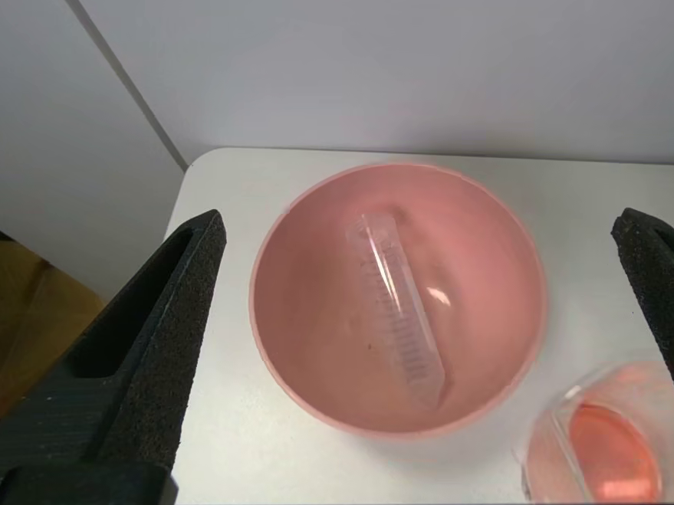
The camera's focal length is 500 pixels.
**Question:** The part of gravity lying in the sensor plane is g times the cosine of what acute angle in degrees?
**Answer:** Approximately 64°.

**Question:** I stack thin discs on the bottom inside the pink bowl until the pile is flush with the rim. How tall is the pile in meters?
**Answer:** Approximately 0.066 metres.

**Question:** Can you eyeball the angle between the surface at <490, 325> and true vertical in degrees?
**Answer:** Approximately 30°.

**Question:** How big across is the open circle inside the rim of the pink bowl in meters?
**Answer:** Approximately 0.141 metres.

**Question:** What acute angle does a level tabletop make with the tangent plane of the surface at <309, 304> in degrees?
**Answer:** Approximately 59°.

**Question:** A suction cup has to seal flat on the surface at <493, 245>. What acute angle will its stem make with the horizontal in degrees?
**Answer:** Approximately 24°.

